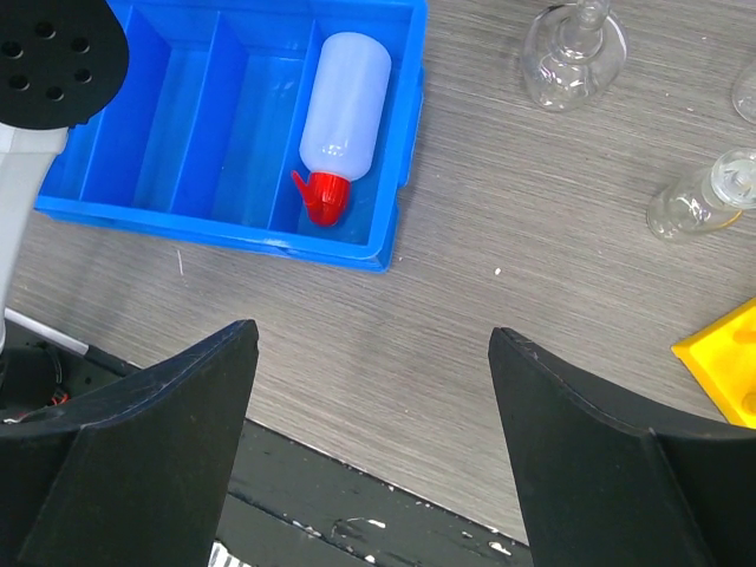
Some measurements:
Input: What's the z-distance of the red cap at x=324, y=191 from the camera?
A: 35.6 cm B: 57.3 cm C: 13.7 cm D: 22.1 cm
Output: A
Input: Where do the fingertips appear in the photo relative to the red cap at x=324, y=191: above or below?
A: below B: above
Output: A
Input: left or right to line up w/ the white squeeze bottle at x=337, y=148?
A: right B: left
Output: B
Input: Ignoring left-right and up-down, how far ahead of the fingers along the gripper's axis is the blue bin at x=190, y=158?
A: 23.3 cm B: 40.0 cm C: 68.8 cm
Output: A
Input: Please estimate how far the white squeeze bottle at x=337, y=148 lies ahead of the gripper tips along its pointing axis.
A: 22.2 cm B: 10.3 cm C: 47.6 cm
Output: A
